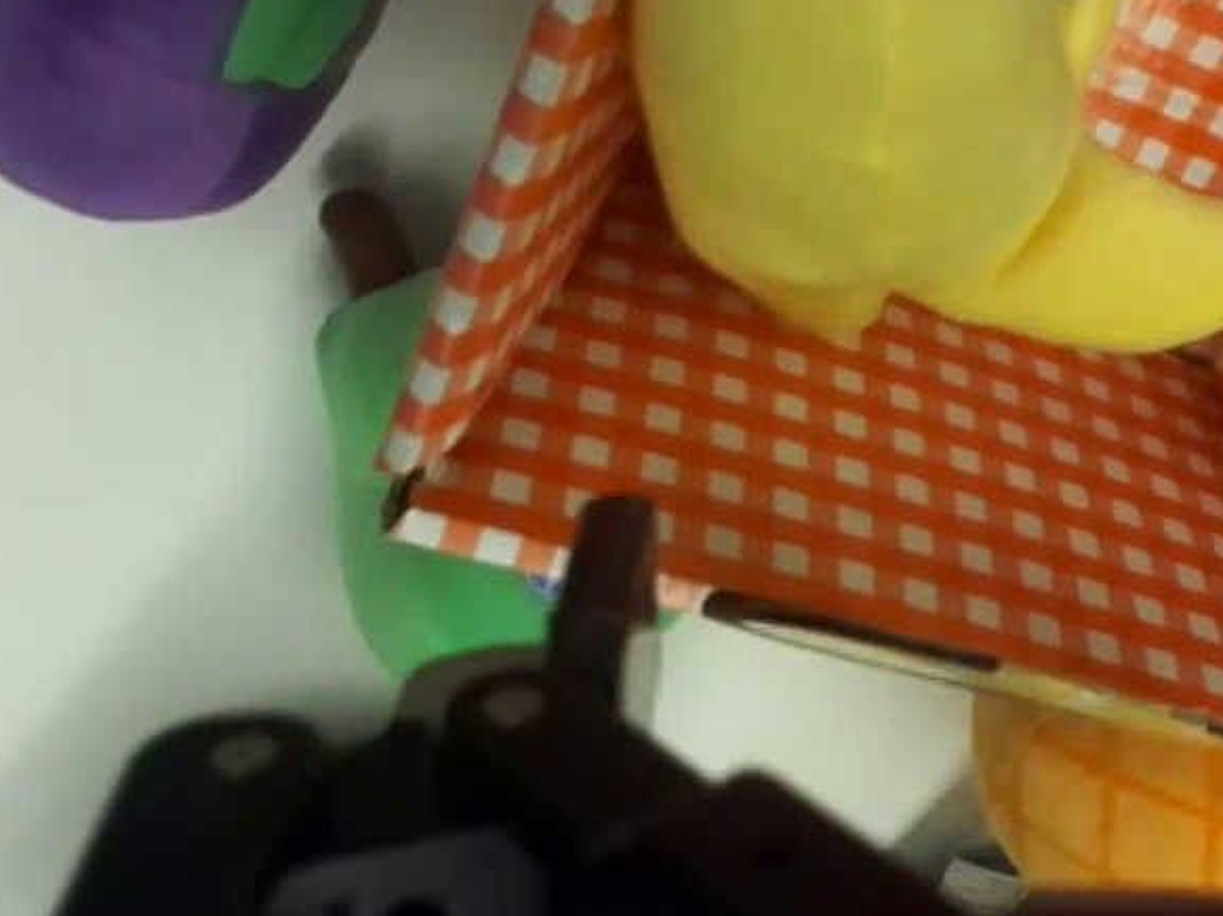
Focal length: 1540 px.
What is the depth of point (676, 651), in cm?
34.5
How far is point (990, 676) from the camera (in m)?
0.230
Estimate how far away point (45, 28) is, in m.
0.205
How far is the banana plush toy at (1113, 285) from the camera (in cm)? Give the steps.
True size ≈ 2.7 cm
Edges: (1088, 350), (1155, 177)
Apparent size = √((1155 - 1088)² + (350 - 177)²) = 186 px
Depth = focal length × true size / apparent size = 1540 × 2.7 / 186 = 22.4 cm
